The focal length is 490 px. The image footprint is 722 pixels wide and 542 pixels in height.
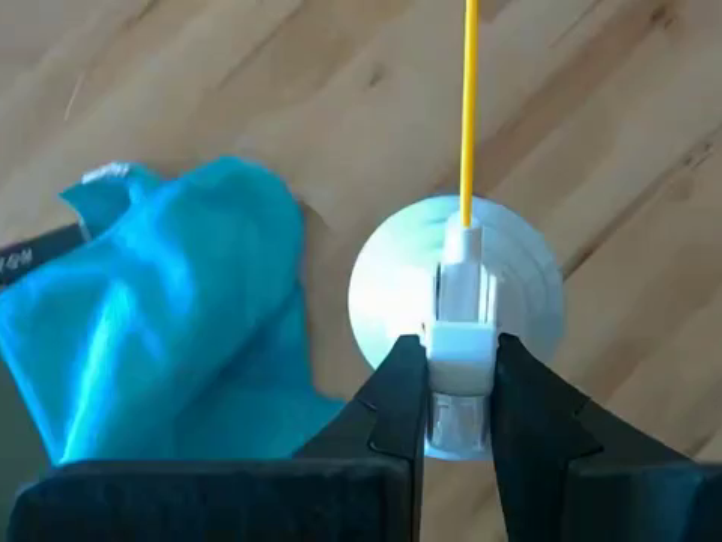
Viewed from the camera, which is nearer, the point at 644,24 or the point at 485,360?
the point at 485,360

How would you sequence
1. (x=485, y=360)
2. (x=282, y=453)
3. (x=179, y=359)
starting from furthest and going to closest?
1. (x=282, y=453)
2. (x=179, y=359)
3. (x=485, y=360)

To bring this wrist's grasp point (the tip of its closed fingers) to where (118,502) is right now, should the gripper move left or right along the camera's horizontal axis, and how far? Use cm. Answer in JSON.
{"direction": "left", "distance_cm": 3.8}

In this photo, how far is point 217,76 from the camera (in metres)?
0.334

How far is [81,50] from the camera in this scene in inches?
13.00

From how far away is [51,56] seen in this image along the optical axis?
0.329 m

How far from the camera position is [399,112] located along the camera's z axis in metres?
0.339

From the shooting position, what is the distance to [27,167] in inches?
13.06

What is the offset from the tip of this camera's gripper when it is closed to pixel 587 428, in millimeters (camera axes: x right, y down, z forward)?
(11, 1, -46)

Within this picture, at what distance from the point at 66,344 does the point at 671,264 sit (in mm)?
412

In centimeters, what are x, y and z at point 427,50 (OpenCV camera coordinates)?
(4.7, -15.4, 33.8)

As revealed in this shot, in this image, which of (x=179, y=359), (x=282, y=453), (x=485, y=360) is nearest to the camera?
(x=485, y=360)

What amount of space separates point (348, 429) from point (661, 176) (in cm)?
37.5

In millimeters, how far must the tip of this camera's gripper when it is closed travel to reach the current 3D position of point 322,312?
239

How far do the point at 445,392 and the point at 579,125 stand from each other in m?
0.318

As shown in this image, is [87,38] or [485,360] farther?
[87,38]

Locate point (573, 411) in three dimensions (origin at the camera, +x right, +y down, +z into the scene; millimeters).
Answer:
(31, 20, 68)

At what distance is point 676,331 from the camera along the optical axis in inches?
13.90

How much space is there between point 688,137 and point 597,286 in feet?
0.438

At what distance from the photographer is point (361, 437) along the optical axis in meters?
0.063

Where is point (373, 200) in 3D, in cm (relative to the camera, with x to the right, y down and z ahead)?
(1.0, -4.9, 34.1)

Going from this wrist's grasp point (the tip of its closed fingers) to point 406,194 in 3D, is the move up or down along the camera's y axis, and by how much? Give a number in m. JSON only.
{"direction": "up", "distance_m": 0.073}

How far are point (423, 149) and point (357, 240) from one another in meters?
0.079

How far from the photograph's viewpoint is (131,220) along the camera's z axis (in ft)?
0.988

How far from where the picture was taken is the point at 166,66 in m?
0.332

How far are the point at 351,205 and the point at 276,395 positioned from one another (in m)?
0.139
